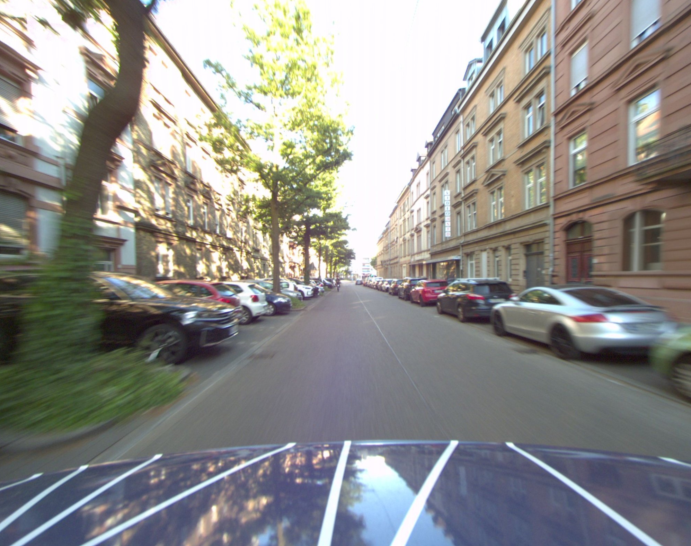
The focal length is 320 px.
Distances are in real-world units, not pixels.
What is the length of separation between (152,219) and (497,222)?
64.6 ft

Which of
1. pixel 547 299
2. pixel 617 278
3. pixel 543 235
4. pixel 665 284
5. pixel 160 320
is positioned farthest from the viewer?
pixel 543 235

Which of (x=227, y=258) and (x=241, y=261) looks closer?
(x=227, y=258)

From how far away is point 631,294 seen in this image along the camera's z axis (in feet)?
33.8

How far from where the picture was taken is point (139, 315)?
5.38 meters

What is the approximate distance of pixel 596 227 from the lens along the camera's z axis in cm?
1177

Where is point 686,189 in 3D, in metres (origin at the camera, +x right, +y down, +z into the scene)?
(9.32, -2.27, 8.60)

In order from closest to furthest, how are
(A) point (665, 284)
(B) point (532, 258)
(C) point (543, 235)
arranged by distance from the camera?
(A) point (665, 284) → (C) point (543, 235) → (B) point (532, 258)

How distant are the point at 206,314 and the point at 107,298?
1.60m

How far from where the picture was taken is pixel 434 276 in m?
34.8

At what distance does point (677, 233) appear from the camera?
8.89m

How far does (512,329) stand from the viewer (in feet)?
24.5

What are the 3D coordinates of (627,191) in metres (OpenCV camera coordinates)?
(9.38, -2.71, 10.49)

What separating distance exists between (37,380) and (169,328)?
1843 mm

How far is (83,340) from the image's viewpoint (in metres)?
4.01

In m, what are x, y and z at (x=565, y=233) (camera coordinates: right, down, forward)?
(9.64, -1.71, 13.75)

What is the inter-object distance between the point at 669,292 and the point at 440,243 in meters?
23.2

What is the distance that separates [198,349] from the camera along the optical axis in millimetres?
5510

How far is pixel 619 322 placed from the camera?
5118 millimetres

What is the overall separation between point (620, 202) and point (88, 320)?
14.6 metres

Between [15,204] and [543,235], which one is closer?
[15,204]

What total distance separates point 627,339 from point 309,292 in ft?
63.5

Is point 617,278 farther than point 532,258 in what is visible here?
No
